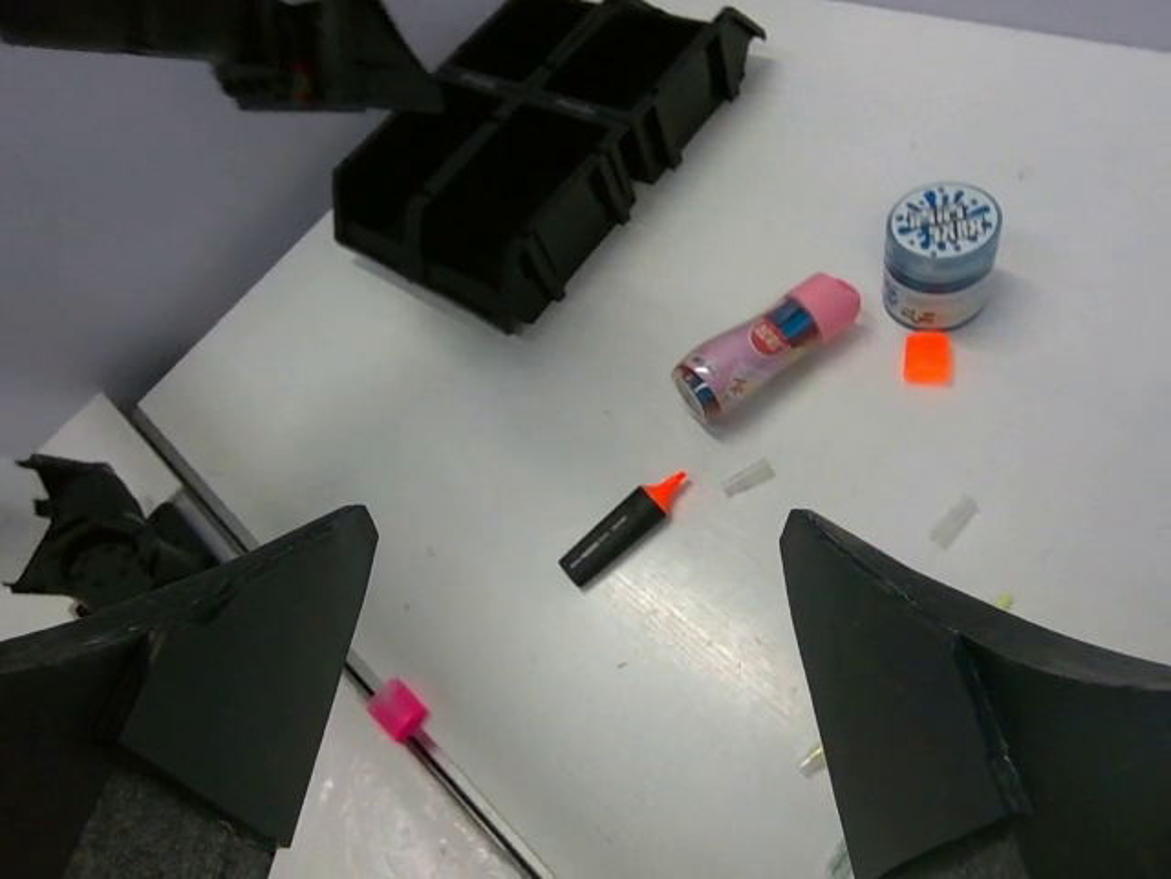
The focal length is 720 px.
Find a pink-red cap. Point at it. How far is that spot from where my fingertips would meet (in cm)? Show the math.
Where the fingertips would meet: pixel (573, 527), depth ~ 14.9 cm
Pink-red cap: pixel (827, 297), depth ~ 46.3 cm
Forward = object depth - fingertip depth = 46.3 - 14.9 = 31.4 cm
Right of the fingertips ~ 15.2 cm
Down from the fingertips ~ -10.7 cm
Distance = sqrt(forward**2 + right**2 + down**2) = sqrt(31.4**2 + 15.2**2 + (-10.7)**2) = 36.5 cm
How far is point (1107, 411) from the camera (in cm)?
41.2
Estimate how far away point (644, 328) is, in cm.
54.5
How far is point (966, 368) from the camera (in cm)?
45.1
